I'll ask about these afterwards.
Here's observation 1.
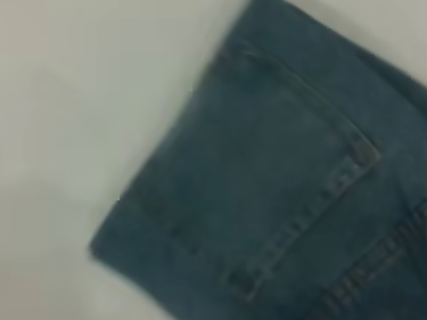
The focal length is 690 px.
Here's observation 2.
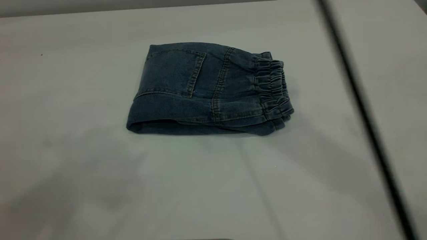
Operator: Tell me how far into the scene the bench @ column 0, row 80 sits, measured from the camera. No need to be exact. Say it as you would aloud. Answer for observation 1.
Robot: forty-eight centimetres
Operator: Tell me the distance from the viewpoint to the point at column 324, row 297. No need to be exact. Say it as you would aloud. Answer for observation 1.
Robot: forty-three centimetres
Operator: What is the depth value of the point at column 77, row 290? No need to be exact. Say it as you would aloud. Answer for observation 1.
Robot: forty-six centimetres
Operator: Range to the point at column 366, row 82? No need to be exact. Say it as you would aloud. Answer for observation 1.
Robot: forty-five centimetres
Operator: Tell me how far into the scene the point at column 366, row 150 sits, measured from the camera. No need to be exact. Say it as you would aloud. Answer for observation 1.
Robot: forty-four centimetres
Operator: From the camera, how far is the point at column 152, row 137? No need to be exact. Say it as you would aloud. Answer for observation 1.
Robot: forty-six centimetres
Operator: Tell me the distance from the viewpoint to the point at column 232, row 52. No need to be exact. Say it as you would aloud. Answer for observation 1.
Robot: forty-six centimetres
